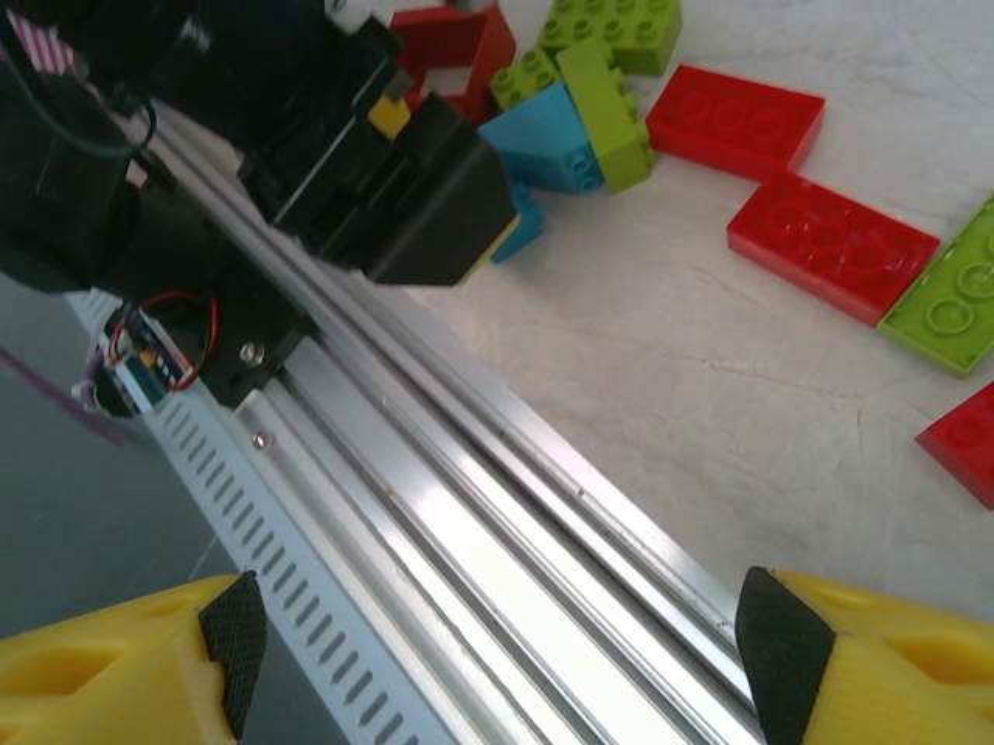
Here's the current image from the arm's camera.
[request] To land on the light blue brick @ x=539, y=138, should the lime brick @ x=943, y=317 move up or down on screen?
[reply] Up
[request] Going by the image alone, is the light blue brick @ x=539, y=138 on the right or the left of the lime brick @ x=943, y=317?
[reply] Left
